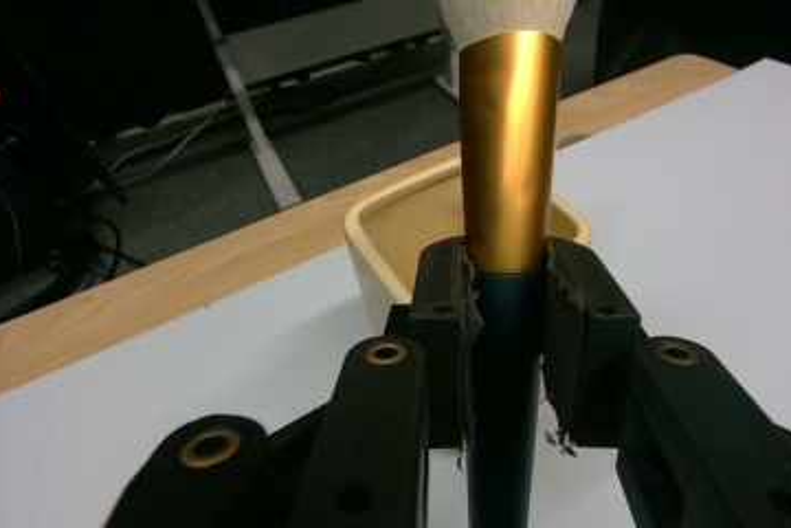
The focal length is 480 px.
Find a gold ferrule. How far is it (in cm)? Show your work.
Position in the image: (508, 64)
Endpoints: (509, 34), (509, 271)
Size in pixels = 271 − 34 = 237 px
Physical size ≈ 4.2 cm
Distance = focal length × physical size / size in pixels = 480 × 4.2 / 237 = 8.5 cm
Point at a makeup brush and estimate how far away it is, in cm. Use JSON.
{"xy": [506, 31], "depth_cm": 8.2}
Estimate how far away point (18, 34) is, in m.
1.074
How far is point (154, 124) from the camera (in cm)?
186.5
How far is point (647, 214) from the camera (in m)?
0.354
